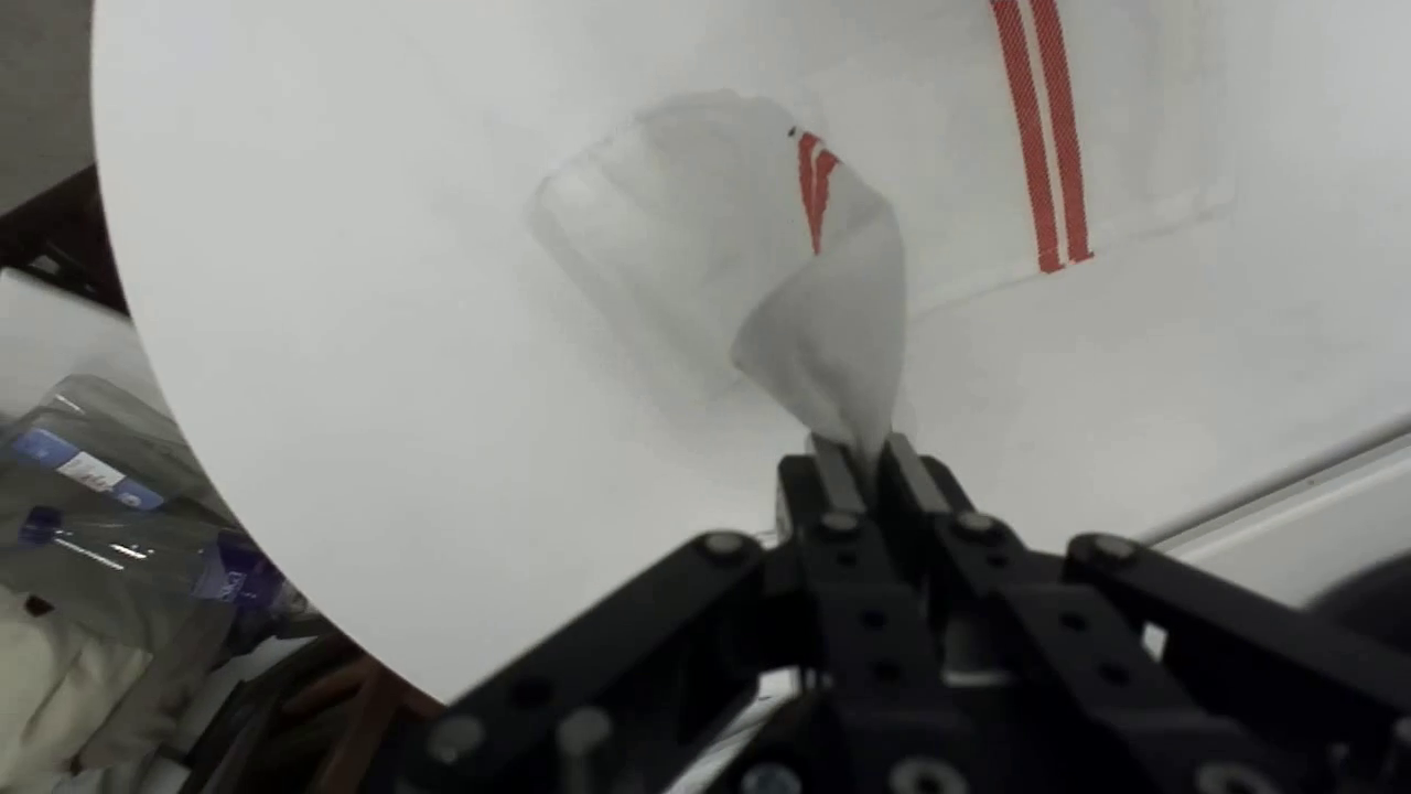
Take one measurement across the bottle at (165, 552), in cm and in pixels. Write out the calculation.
True span ≈ 6.5 cm
Edge pixels: (157, 588), (173, 517)
Apparent span = √((173 − 157)² + (588 − 517)²) = 73 px
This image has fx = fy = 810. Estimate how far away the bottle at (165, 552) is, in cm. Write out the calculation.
Distance = focal length × true span ÷ apparent span = 810 × 6.5 ÷ 73 = 72.1 cm
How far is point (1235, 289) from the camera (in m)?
0.412
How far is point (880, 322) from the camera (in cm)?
16.9
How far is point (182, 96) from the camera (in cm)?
40.0
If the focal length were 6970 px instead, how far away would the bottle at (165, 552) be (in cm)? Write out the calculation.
Distance = focal length × true span ÷ apparent span = 6970 × 6.5 ÷ 73 = 620.6 cm
